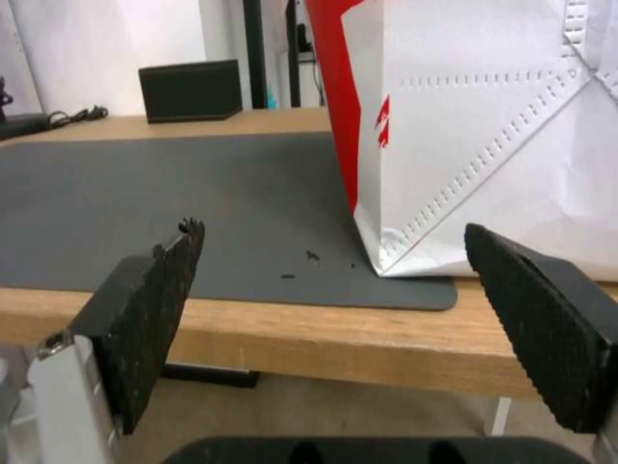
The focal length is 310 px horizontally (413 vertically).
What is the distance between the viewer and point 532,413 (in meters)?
0.969

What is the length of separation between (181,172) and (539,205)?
0.416 meters

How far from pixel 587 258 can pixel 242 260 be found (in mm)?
250

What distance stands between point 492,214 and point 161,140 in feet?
1.903

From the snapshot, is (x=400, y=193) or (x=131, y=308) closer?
(x=131, y=308)

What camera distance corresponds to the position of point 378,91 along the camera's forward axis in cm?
20.8

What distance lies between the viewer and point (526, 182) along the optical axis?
202 mm

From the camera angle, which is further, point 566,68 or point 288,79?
point 288,79

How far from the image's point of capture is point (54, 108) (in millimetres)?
912

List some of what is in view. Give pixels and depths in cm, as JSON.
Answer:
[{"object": "mat", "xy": [193, 193], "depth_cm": 37.9}]

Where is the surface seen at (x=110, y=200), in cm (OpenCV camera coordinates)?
(-24.7, -2.8, 38.4)

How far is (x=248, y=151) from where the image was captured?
19.91 inches

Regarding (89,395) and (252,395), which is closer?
(89,395)

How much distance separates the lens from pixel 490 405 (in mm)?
991

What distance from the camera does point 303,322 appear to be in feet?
0.721

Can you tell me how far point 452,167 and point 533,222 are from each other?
0.061m

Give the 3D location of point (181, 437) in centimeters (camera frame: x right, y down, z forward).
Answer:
(-44.6, 53.5, 106.9)

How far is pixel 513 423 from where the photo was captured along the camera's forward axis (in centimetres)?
95.5
